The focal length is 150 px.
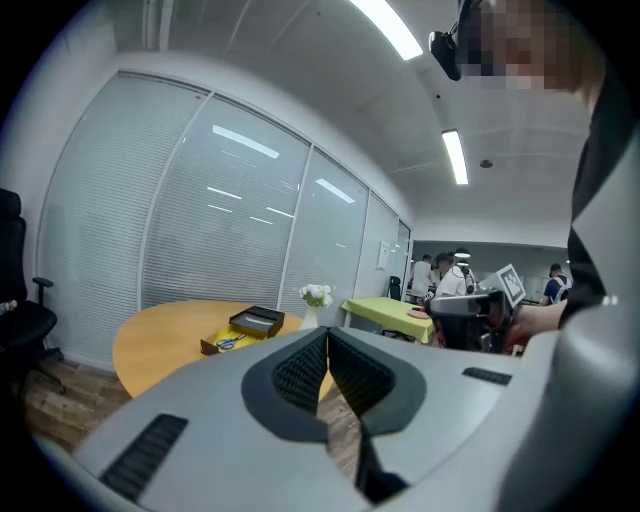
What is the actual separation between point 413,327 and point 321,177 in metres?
1.78

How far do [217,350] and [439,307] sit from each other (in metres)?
0.63

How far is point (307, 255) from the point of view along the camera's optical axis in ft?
4.96

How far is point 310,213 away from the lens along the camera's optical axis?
1.50 meters

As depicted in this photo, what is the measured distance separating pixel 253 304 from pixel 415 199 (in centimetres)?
442.6

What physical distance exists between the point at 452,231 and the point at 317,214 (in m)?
3.37

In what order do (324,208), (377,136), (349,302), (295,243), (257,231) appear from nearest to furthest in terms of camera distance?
1. (257,231)
2. (295,243)
3. (324,208)
4. (349,302)
5. (377,136)

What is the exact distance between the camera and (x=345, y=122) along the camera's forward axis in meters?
1.74

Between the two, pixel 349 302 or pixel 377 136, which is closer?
pixel 349 302

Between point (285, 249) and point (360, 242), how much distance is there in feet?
3.73

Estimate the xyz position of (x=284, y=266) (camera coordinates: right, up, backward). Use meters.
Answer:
(-0.342, -0.098, -1.351)

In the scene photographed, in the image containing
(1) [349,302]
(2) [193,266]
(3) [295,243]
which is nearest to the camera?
(2) [193,266]

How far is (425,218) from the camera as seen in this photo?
339.0 centimetres

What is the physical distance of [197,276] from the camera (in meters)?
0.91

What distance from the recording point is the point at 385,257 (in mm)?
2590

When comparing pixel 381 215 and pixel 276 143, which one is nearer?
pixel 276 143

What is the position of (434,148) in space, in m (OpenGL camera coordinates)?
(2.219, 2.123, -2.185)

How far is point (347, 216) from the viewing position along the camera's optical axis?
185.9 cm

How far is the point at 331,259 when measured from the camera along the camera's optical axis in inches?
67.97

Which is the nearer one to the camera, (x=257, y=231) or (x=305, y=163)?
(x=257, y=231)

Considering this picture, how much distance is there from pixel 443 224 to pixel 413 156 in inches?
68.79

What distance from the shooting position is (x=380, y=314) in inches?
58.74

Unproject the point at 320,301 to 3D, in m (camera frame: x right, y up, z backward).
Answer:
(-0.006, -0.201, -0.646)
